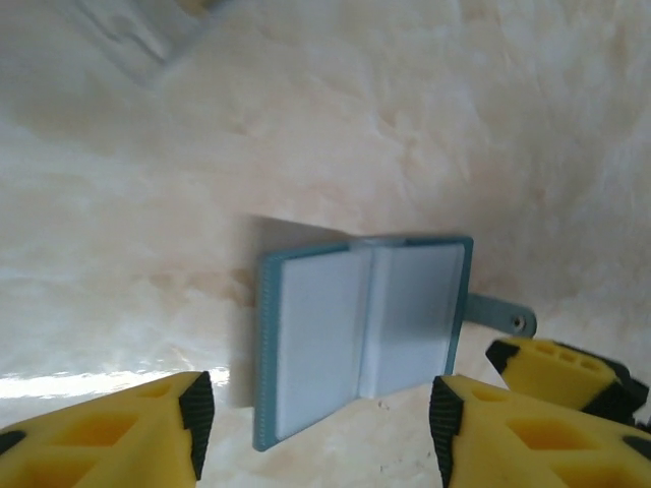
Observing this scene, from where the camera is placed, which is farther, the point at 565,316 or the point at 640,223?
the point at 640,223

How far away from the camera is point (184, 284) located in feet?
0.61

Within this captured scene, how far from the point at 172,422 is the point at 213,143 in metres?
0.13

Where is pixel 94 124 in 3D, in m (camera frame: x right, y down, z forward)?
(-0.087, -0.048, 0.153)

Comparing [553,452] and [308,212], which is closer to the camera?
[553,452]

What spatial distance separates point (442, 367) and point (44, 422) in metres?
0.26

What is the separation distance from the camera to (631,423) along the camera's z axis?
20.4 cm

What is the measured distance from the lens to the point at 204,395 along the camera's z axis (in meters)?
0.09

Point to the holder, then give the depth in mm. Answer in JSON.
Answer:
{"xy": [361, 325], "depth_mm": 230}

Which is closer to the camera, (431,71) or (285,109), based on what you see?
(285,109)

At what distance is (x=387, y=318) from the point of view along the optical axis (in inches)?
9.39

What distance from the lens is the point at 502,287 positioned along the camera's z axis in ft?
1.00

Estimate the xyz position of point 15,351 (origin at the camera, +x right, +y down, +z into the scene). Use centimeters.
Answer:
(-12.1, 4.2, 15.8)

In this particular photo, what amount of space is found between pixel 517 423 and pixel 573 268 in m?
0.34

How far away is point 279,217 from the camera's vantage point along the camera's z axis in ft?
0.66

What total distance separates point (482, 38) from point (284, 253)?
0.18 m

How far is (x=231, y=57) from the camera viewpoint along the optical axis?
0.563 feet

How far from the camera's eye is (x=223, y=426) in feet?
0.70
